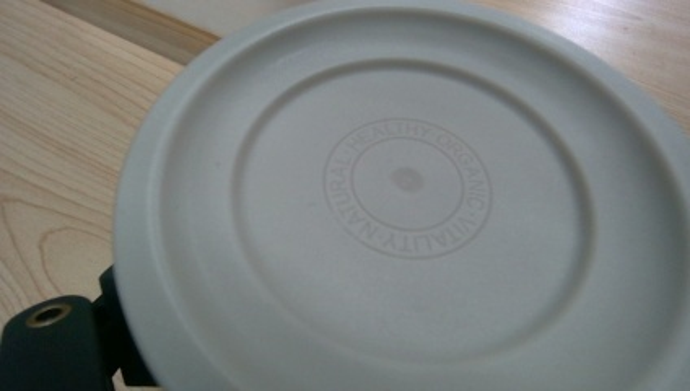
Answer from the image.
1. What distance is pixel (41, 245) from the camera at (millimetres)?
134 millimetres.
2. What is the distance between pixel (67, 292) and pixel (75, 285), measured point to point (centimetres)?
0.3 centimetres.
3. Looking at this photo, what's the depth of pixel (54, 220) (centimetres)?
14.0 centimetres.
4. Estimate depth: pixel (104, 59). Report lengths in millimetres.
192 millimetres.
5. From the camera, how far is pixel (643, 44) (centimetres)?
20.2 centimetres.
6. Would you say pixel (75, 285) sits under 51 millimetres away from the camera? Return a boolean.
False
